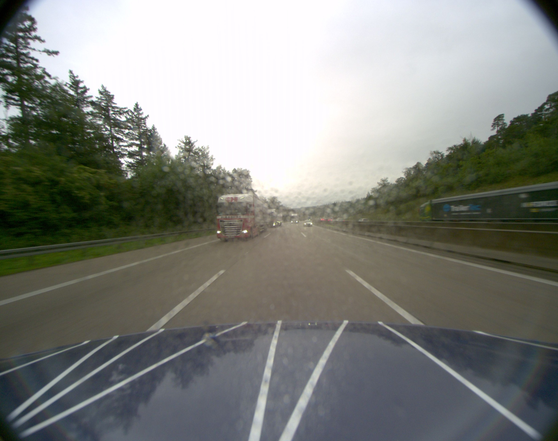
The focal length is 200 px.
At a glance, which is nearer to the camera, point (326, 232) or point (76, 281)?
point (76, 281)

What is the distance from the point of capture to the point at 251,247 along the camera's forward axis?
475 inches

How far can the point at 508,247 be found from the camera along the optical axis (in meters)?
6.15

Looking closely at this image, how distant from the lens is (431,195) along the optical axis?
53.3m

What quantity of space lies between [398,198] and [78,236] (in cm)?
7612

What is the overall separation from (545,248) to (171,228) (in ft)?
86.4

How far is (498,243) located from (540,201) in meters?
17.1

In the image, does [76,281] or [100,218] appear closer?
[76,281]

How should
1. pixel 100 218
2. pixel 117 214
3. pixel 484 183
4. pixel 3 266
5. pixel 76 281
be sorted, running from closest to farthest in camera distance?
pixel 76 281 → pixel 3 266 → pixel 100 218 → pixel 117 214 → pixel 484 183

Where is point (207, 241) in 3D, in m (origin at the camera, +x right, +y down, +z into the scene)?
(-6.06, 1.58, 16.40)

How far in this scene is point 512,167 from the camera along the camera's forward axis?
122 ft

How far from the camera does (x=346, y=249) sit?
10251mm

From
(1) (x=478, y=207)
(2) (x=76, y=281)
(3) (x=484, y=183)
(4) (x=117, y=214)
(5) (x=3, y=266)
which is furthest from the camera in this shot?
(3) (x=484, y=183)

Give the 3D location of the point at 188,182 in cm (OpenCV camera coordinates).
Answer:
(-1191, -526, 2545)

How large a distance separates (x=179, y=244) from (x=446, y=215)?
3100cm

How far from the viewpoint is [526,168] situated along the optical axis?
3246 cm

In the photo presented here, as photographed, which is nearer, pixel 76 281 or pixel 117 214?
pixel 76 281

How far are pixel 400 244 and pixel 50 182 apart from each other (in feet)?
67.6

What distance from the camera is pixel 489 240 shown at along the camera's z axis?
674 cm

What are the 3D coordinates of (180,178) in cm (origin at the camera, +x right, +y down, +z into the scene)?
(-1066, -477, 2104)

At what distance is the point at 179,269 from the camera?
7.03m

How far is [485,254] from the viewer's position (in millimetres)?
6837

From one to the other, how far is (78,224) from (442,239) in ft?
76.5
